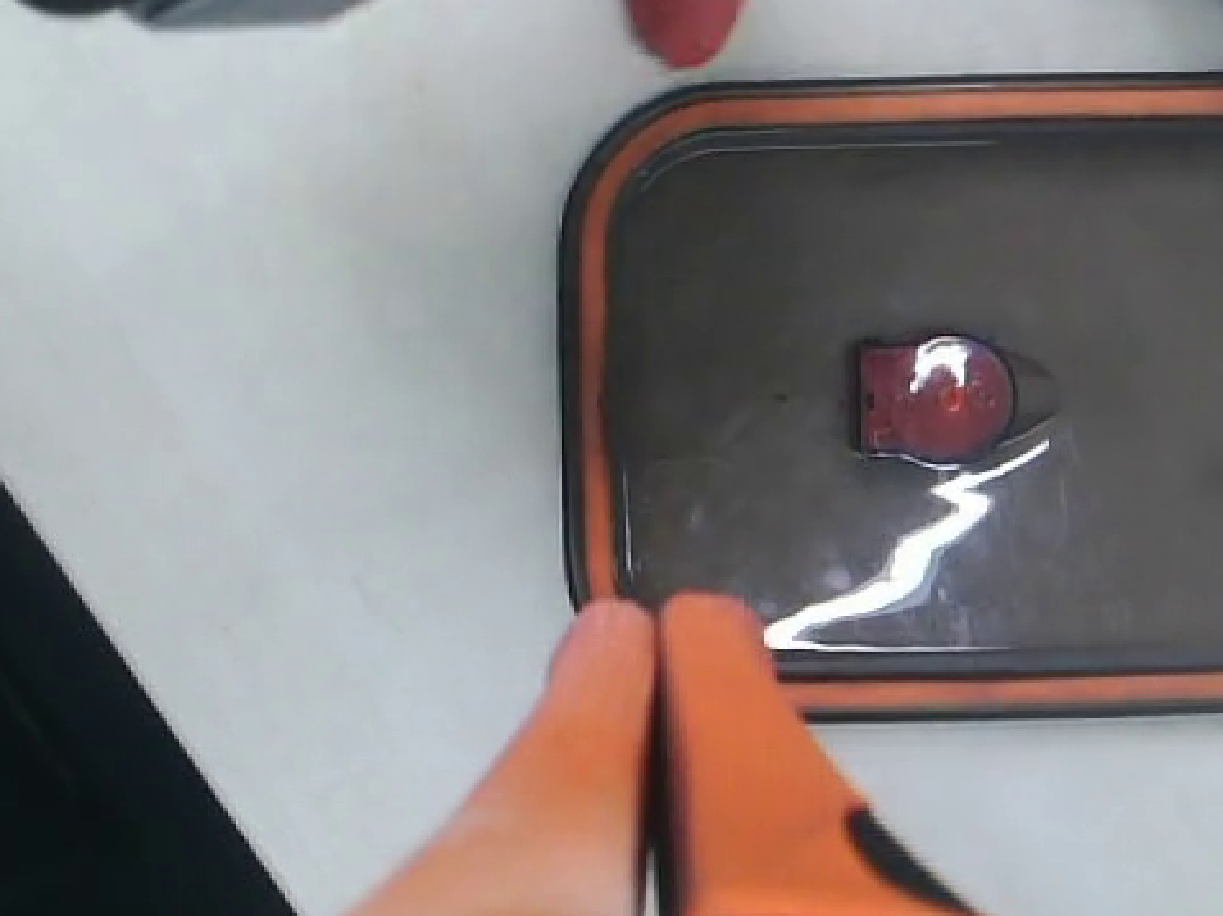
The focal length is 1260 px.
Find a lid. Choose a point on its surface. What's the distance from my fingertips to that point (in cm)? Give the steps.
Where the fingertips would meet: at (665, 695), depth ≈ 12.0 cm
Lid: at (1052, 396), depth ≈ 31.6 cm
Forward = object depth − fingertip depth = 31.6 − 12.0 = 19.6 cm
Right of the fingertips ≈ 9.6 cm
Down from the fingertips ≈ -2.3 cm
Straight-line distance = √(forward² + right² + down²) = √(19.6² + 9.6² + (-2.3)²) = 21.9 cm
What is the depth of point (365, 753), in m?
0.311
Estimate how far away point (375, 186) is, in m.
0.309
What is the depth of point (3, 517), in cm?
31.2
